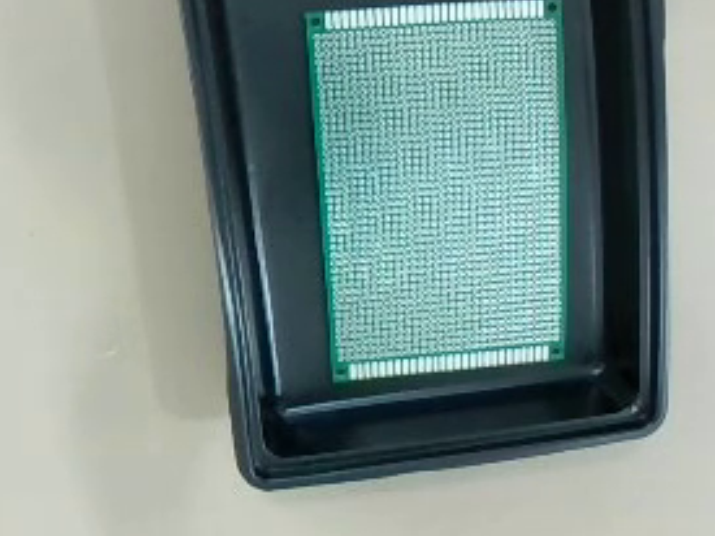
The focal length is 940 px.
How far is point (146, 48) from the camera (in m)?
0.279
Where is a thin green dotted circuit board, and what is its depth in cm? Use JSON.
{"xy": [435, 94], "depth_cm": 27.9}
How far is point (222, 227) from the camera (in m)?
0.263
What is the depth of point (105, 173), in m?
0.291
